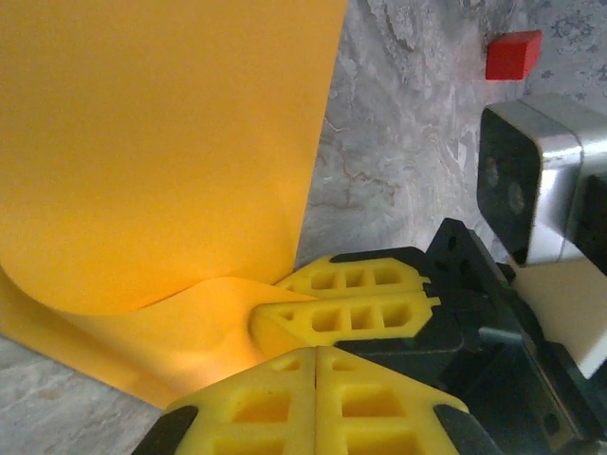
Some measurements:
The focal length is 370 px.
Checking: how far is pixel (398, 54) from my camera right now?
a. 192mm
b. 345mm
a
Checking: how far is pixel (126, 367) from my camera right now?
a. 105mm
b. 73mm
a
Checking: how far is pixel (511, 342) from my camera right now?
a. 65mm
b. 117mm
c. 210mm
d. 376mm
b
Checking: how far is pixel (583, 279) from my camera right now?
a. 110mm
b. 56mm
a
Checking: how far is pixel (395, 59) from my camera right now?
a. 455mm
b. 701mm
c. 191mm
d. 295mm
c
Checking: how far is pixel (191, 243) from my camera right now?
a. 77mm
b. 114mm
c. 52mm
b
